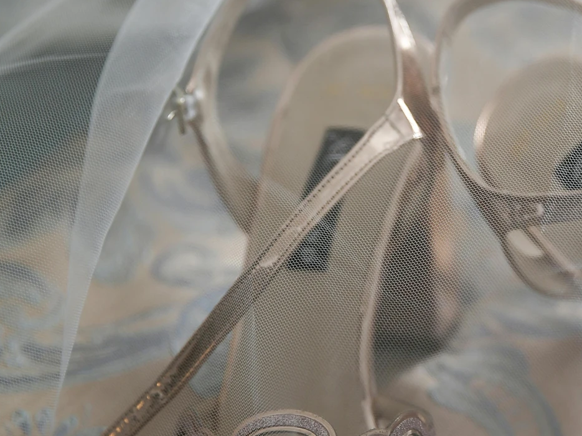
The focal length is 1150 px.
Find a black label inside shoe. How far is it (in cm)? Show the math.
Pixel: (327, 224)
Edge pixels: (308, 270), (340, 129)
Span in the image = √((340 - 308)² + (270 - 129)²) = 145 px
Actual span ≈ 4.5 cm
Distance from the camera = focal length · actual span / span in the image = 1150 · 4.5 / 145 = 35.7 cm
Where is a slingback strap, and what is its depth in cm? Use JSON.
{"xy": [298, 222], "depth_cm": 32.4}
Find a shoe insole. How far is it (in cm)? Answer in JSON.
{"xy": [309, 344], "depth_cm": 34.9}
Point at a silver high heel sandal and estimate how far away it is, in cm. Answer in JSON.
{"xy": [298, 386], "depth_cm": 34.5}
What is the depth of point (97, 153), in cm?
35.0
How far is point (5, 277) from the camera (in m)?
0.368
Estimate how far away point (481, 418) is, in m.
0.357
